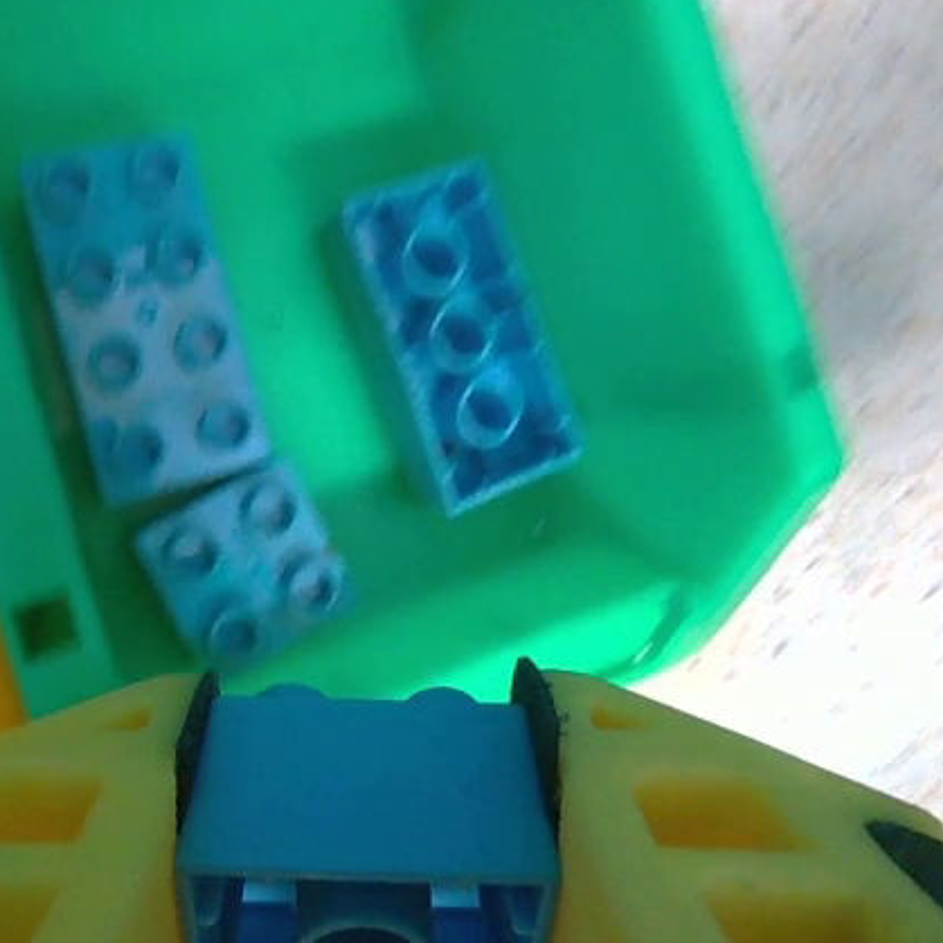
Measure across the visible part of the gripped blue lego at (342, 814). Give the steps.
Real size ≈ 3.0 cm
Edges: (187, 814), (545, 814)
Size in the image = 545 − 187 = 358 px
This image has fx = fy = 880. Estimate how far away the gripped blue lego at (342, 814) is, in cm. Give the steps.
Depth = focal length × real size / size in the image = 880 × 3.0 / 358 = 7.4 cm
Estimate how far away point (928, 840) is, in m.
0.06
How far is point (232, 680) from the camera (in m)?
0.16
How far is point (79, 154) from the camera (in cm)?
15.6
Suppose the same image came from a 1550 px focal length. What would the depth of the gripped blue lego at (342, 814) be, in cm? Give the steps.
Depth = focal length × real size / size in the image = 1550 × 3.0 / 358 = 13.0 cm
